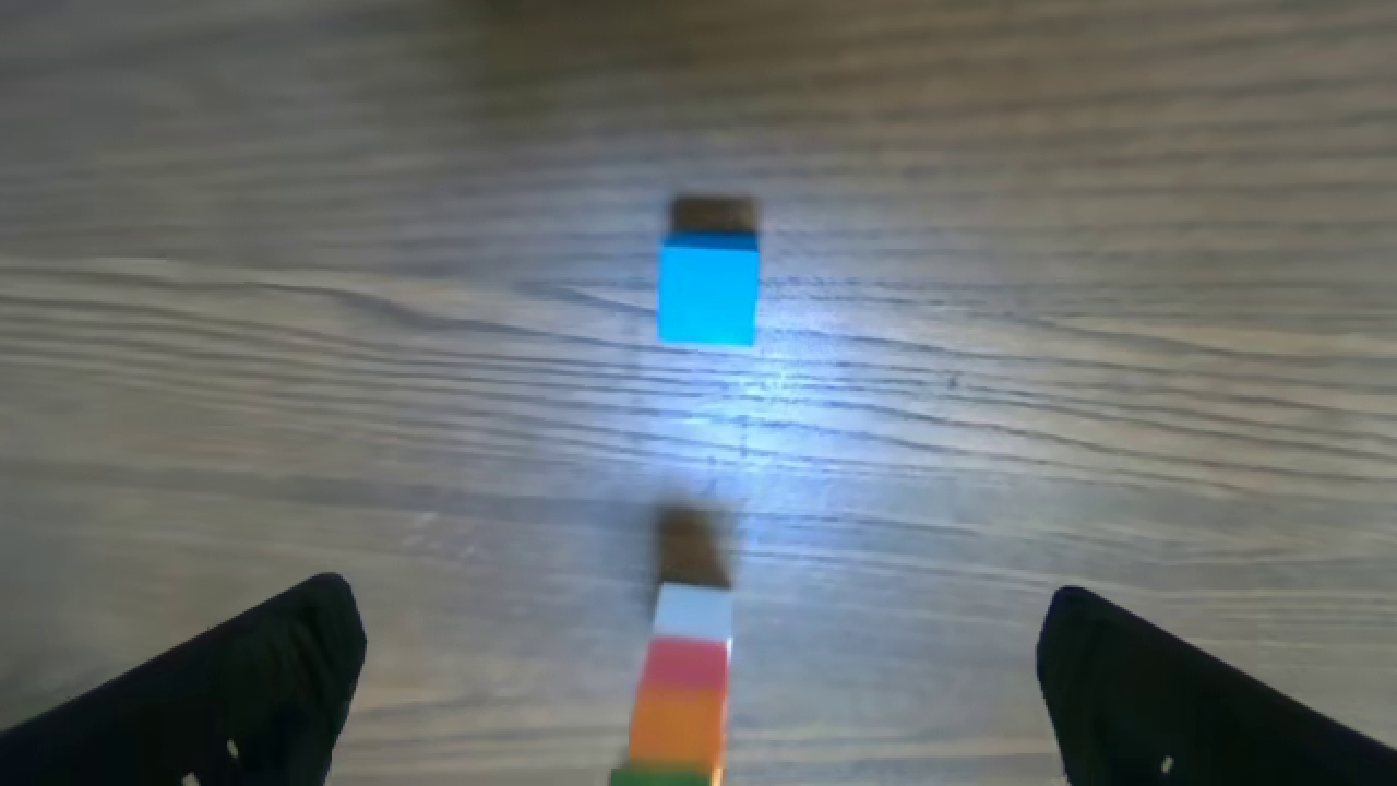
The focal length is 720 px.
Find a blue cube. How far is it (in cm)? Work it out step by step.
Pixel: (710, 260)
Edge pixels: (660, 286), (756, 290)
Span in the image = sqrt((756 - 660)^2 + (290 - 286)^2) = 96 px
Physical span ≈ 2.7 cm
Depth = focal length * physical span / span in the image = 720 * 2.7 / 96 = 20.3 cm
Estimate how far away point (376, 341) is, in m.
0.240
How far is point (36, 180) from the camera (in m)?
0.229
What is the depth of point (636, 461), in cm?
24.7
